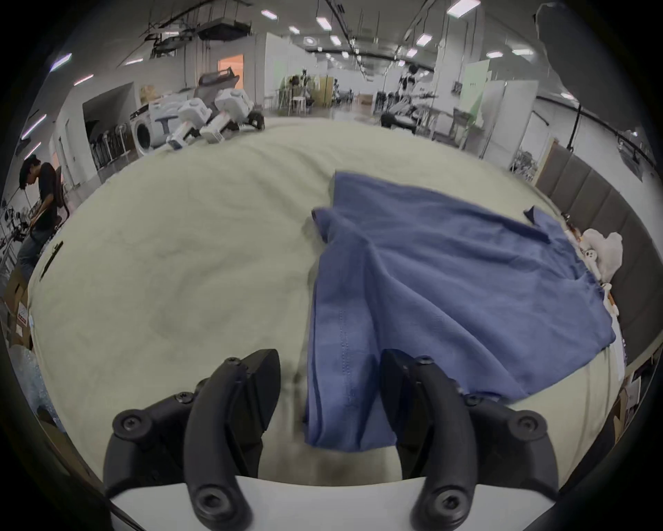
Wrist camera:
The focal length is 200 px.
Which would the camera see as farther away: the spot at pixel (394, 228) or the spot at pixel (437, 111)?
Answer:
the spot at pixel (437, 111)
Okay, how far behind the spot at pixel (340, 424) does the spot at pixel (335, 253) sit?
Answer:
8.1 cm
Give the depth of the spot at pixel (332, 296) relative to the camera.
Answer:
15.5 cm
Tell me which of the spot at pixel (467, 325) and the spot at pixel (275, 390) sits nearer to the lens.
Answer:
the spot at pixel (275, 390)
